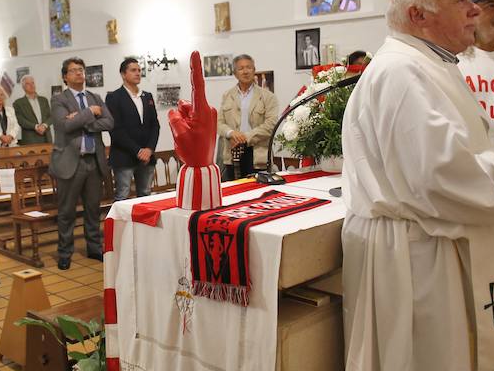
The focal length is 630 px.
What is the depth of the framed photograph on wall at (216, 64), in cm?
762.5
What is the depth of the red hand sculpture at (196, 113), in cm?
215.6
